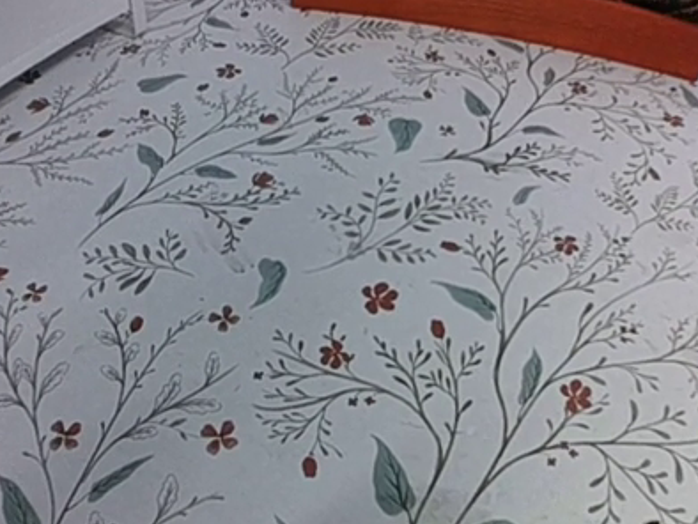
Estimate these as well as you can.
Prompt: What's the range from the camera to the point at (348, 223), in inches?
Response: 11.6 inches

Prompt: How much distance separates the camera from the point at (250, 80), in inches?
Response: 14.6 inches

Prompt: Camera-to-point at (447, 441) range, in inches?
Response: 8.8 inches

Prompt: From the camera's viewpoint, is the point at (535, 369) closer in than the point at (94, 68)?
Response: yes

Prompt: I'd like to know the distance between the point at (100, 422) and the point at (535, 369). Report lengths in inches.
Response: 7.1 inches

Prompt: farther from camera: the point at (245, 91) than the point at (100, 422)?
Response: yes

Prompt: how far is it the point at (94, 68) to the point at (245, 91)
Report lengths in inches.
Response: 4.5 inches

